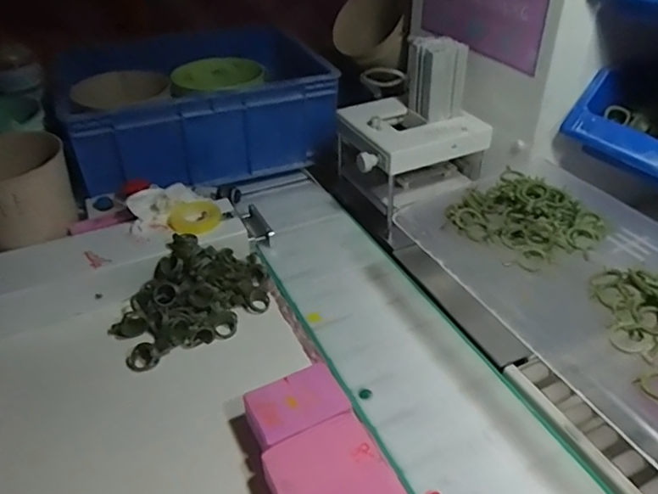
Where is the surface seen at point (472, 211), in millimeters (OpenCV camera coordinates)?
(119, -29, 461)

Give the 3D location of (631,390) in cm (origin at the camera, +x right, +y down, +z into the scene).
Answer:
(17.6, 8.3, 32.3)

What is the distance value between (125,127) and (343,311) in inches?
12.10

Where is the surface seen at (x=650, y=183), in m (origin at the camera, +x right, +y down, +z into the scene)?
(0.372, -0.073, 0.644)

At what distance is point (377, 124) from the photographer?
1.968 ft

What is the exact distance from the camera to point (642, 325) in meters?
0.353

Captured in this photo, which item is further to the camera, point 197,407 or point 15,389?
point 197,407

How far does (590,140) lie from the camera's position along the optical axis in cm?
51.0

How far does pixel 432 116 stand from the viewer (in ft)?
1.994

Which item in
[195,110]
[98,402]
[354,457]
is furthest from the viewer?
[195,110]

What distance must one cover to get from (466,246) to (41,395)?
427 millimetres

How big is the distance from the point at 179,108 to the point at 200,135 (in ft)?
0.159

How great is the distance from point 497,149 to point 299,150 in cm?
24.7

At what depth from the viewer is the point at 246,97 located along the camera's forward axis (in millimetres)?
642

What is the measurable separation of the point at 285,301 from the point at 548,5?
1.186 feet

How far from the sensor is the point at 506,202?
0.448m

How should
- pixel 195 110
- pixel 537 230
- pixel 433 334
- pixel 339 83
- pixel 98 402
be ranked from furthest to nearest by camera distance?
pixel 339 83
pixel 195 110
pixel 98 402
pixel 433 334
pixel 537 230

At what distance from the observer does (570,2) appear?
19.07 inches

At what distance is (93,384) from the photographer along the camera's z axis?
553 millimetres

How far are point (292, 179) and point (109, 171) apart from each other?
22.0cm

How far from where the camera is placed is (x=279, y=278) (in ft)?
1.788

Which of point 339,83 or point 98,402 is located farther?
point 339,83
